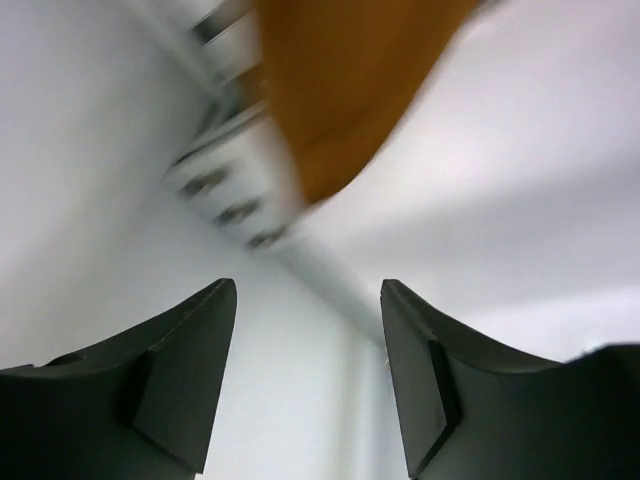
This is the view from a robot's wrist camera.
<question>Which would the camera see as farther away: point column 164, row 393 or the trousers at column 345, row 90?</question>
<answer>As for point column 164, row 393 and the trousers at column 345, row 90, the farther away is the trousers at column 345, row 90.</answer>
<question>depth of point column 350, row 39
Give it in inches.</question>
<answer>The depth of point column 350, row 39 is 5.8 in.</answer>
<question>What depth would a depth sensor at the camera report for point column 205, row 390 (inches)?</question>
<answer>Along the camera's viewing axis, point column 205, row 390 is 4.5 in out.</answer>
<question>How far back from the lens is point column 429, row 173 (inches)?</question>
<answer>The picture puts point column 429, row 173 at a depth of 7.8 in.</answer>
<question>Which is closest to the camera between point column 116, row 440 and point column 216, row 147?</question>
<answer>Comparing how far point column 116, row 440 and point column 216, row 147 are from the camera, the nearer is point column 116, row 440.</answer>
